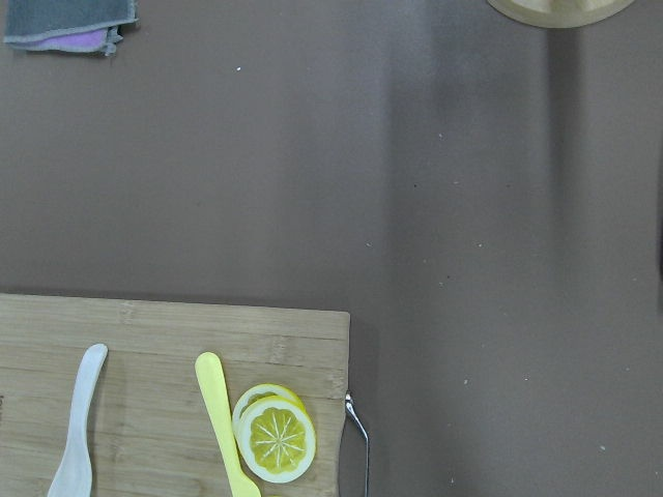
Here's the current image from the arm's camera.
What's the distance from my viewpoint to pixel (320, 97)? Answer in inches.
15.7 inches

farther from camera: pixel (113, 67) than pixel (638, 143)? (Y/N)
Y

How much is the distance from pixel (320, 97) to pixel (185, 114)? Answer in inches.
4.8 inches

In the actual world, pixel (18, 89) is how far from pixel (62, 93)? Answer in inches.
2.0 inches

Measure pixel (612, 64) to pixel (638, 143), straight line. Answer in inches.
2.5 inches

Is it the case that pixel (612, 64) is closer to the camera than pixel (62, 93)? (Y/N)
Y

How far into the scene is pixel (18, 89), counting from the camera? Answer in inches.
18.0 inches

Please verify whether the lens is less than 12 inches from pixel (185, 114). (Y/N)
N

